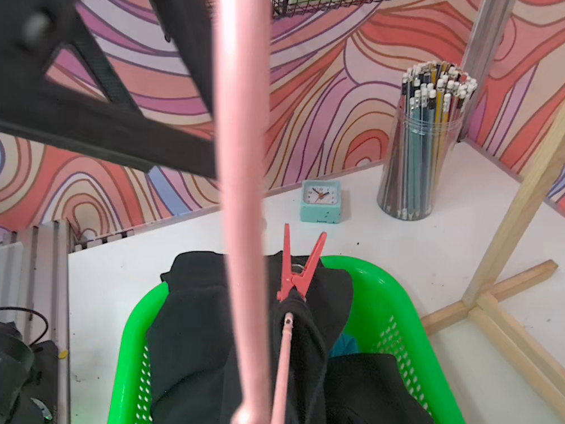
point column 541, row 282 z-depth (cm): 49.2
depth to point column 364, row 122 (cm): 69.6
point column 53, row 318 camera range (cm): 44.1
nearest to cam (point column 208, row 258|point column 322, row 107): point column 208, row 258
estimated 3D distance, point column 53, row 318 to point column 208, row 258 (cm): 22.9
